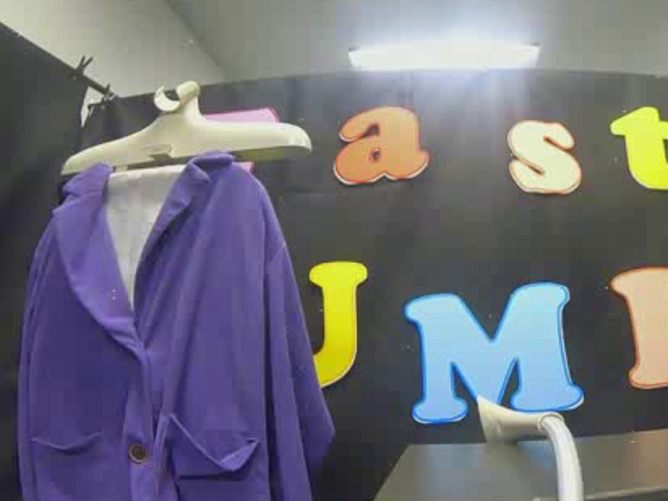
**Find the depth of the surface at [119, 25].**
From where the picture was taken, the surface at [119, 25] is about 252.4cm away.

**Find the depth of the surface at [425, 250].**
From where the picture was taken, the surface at [425, 250] is about 116.6cm away.

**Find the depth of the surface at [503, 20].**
From where the picture was taken, the surface at [503, 20] is about 293.5cm away.

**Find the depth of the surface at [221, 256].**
From where the picture was taken, the surface at [221, 256] is about 60.1cm away.

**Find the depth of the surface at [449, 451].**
From where the picture was taken, the surface at [449, 451] is about 69.2cm away.

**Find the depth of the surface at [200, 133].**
From where the picture was taken, the surface at [200, 133] is about 70.0cm away.

